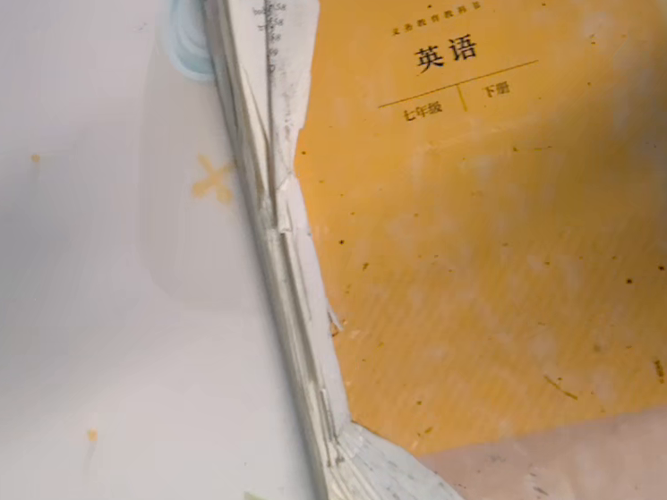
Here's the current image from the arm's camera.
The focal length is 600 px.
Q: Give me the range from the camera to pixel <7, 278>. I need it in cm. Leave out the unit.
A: 24.0
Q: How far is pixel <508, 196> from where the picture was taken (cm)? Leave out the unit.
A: 25.6
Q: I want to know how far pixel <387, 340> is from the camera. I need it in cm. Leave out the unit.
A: 24.6
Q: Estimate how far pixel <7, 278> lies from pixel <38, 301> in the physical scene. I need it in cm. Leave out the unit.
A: 1.8
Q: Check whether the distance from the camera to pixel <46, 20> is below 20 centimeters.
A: Nope.
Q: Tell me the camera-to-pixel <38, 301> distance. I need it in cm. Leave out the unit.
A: 24.0
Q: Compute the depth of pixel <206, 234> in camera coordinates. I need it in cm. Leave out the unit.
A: 24.9
